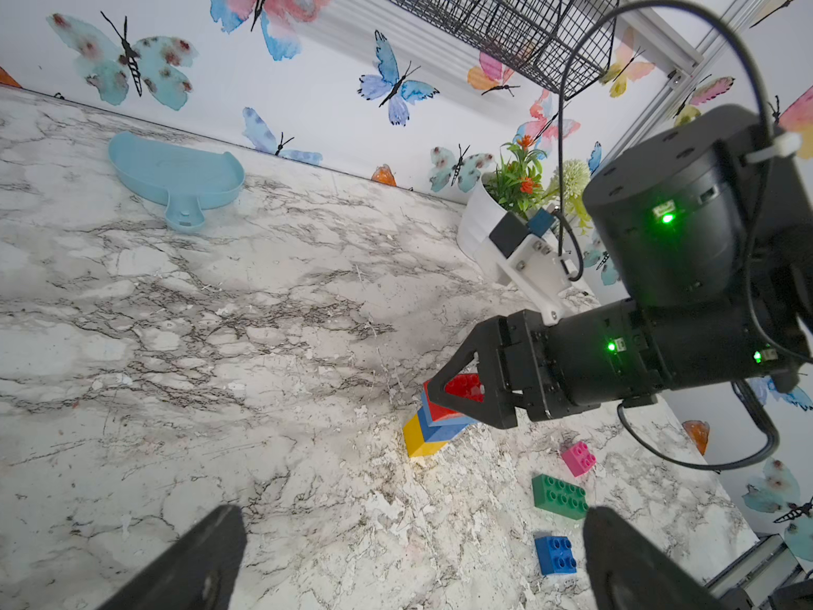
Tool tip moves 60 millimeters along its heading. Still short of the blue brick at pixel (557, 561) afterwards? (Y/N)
Y
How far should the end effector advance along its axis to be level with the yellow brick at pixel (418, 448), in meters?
about 0.203 meters
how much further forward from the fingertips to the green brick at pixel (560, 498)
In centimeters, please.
about 21.2 centimeters
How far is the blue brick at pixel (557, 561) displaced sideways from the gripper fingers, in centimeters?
right: 15.0 centimeters
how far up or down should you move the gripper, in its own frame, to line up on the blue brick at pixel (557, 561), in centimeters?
down: 27.7 centimeters
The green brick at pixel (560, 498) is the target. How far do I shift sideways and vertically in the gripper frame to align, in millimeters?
right: 173 millimeters, down: 264 millimeters
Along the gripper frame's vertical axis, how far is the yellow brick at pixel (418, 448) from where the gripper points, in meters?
down: 0.183 meters
